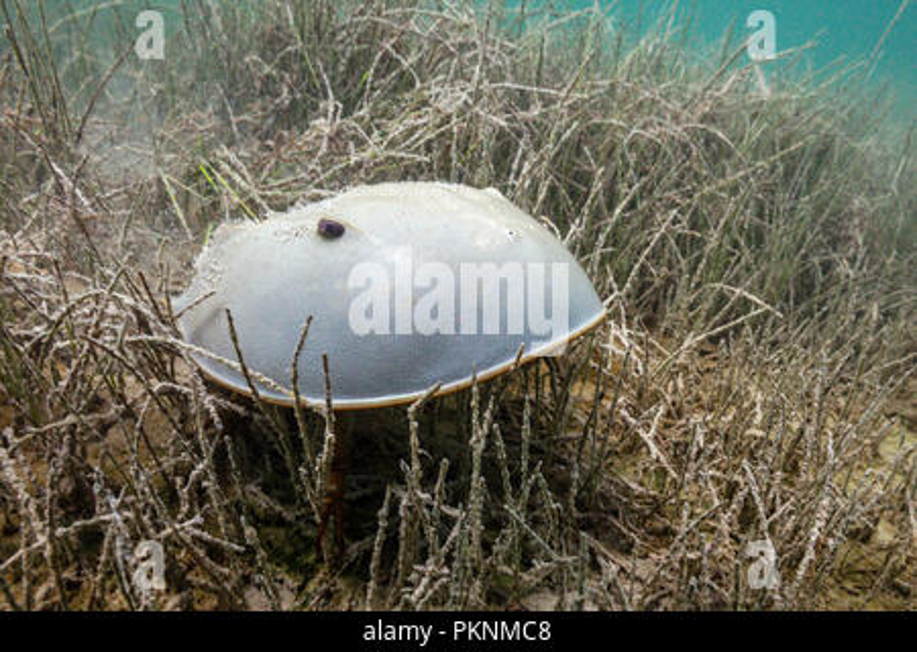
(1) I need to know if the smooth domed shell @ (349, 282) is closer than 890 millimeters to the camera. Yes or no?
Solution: Yes.
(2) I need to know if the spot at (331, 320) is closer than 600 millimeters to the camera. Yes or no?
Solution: Yes.
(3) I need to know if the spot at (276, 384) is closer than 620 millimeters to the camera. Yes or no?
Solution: Yes.
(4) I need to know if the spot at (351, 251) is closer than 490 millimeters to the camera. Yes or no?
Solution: Yes.
